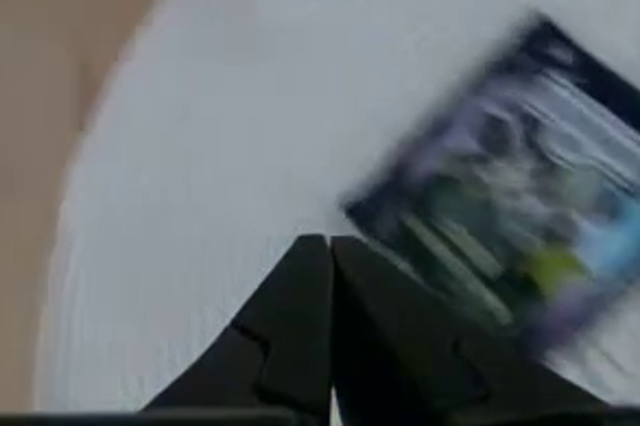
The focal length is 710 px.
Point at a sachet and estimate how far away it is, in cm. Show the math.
Location: (553, 193)
Edge pixels: (448, 96), (639, 279)
Span in pixels = √((639 − 448)² + (279 − 96)²) = 265 px
Real span ≈ 6.4 cm
Distance from the camera = focal length × real span ÷ span in pixels = 710 × 6.4 ÷ 265 = 17.1 cm
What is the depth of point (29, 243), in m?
0.247
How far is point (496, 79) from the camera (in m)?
0.186
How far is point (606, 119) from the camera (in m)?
0.171
